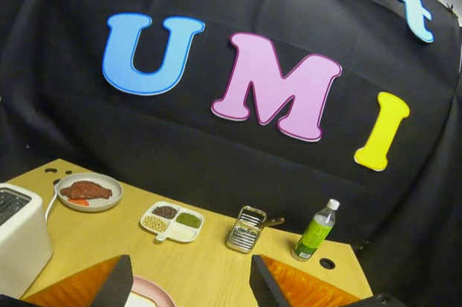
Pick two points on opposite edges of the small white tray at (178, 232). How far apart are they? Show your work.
Real size ~ 16.3 cm
Edges: (143, 214), (198, 234)
Size in the image = sqrt((198 - 143)**2 + (234 - 214)**2) = 59 px
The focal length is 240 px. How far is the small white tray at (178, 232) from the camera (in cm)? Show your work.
Distance from the camera = focal length * real size / size in the image = 240 * 16.3 / 59 = 66.3 cm
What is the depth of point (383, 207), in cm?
75.8
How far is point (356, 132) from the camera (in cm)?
68.3
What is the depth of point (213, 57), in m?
0.68
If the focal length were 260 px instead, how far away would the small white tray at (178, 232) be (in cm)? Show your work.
Distance from the camera = focal length * real size / size in the image = 260 * 16.3 / 59 = 71.8 cm
